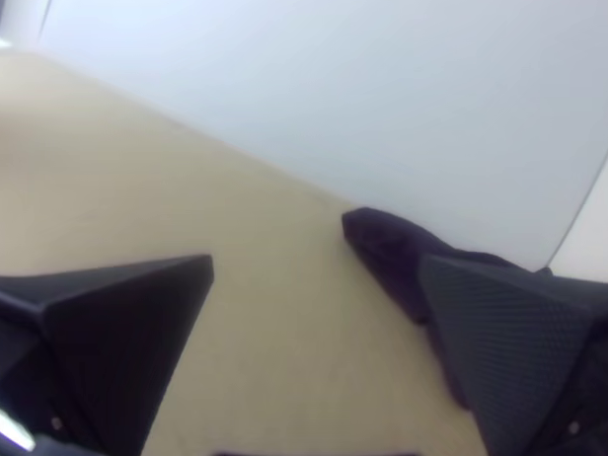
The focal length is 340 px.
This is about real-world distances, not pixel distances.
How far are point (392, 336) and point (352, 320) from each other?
42mm

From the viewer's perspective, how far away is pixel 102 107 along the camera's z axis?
0.505 metres

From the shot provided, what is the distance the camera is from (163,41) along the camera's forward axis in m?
0.705

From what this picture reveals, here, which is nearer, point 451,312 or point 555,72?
point 451,312

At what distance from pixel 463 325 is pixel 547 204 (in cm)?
76.3

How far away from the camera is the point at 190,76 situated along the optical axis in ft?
2.394

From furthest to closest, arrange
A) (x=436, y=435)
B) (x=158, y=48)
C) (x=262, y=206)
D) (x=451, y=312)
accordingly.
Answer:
(x=158, y=48) > (x=262, y=206) > (x=436, y=435) > (x=451, y=312)

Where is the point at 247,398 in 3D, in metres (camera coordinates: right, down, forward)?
(-0.038, 0.114, 0.203)

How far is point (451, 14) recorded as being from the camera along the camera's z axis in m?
0.530

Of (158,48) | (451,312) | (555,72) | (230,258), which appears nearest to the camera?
(451,312)

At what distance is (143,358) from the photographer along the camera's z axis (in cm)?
7.2

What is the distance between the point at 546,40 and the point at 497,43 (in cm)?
12.0

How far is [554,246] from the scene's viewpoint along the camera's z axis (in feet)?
2.218

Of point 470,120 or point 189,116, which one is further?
point 189,116

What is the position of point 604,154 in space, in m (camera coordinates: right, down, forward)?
(0.700, -0.139, 0.545)

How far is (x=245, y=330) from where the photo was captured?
25.5 cm

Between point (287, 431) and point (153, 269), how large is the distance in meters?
0.167

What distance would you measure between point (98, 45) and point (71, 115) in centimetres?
52.2

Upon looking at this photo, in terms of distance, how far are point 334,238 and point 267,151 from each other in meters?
0.399

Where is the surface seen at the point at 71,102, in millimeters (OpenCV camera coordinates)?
(-421, -205, 471)

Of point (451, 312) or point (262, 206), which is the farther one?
point (262, 206)

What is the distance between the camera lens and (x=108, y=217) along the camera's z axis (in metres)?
0.293

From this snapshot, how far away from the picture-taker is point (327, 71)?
0.649 m
